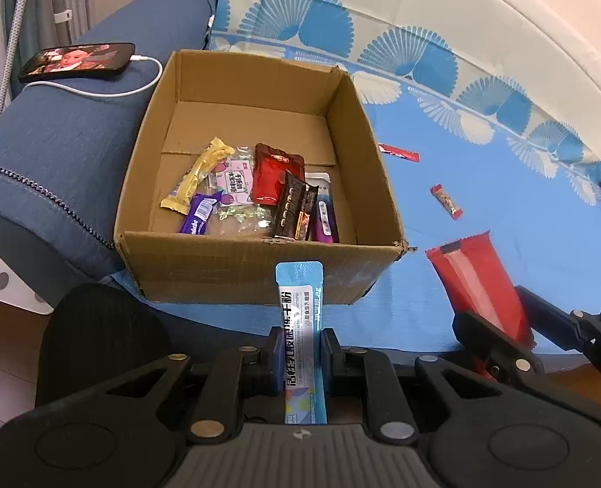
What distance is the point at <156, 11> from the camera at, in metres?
0.427 metres
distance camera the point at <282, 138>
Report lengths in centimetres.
49.2 centimetres
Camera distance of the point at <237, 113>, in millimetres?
498 millimetres
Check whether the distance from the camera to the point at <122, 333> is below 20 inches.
Yes
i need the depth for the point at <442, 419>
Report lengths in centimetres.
6.4 centimetres
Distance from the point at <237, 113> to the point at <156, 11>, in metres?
0.269 metres
